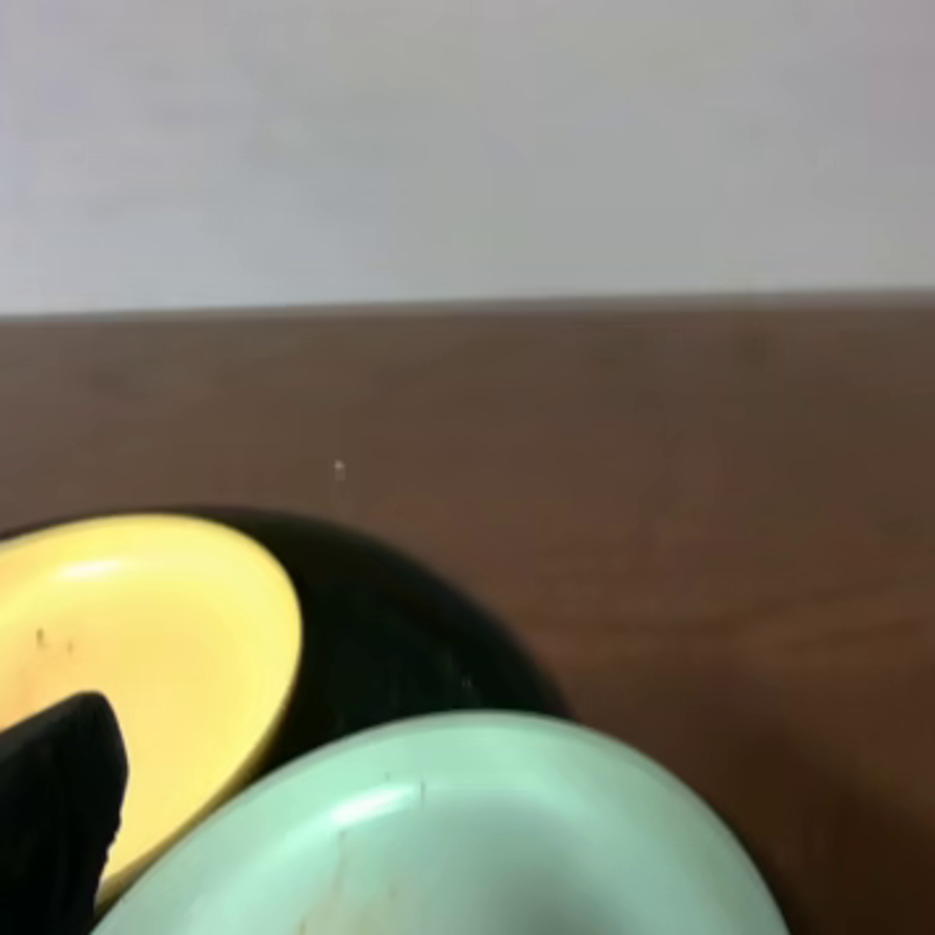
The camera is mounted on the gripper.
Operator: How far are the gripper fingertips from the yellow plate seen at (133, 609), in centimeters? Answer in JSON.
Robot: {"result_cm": 29.6}
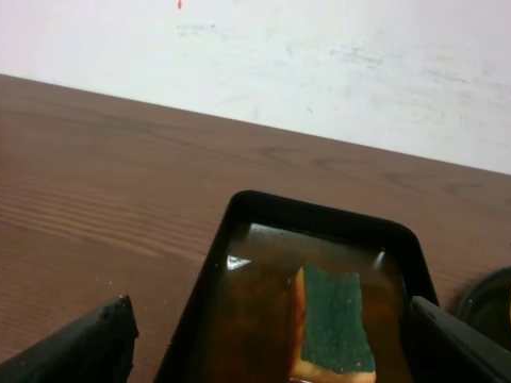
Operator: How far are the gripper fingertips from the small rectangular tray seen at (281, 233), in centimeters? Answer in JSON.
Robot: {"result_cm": 27.0}
